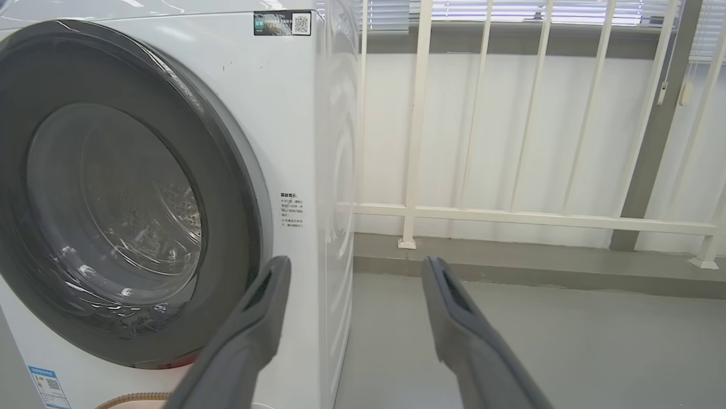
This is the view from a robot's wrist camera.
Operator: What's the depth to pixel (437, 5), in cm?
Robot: 128.9 centimetres
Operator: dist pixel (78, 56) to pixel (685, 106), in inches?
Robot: 71.1 inches
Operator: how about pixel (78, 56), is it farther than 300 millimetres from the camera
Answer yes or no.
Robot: Yes
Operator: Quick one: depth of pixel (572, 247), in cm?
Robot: 152.0 centimetres
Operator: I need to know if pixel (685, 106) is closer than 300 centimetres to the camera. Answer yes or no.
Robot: Yes
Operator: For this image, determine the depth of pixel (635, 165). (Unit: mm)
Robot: 1382 millimetres
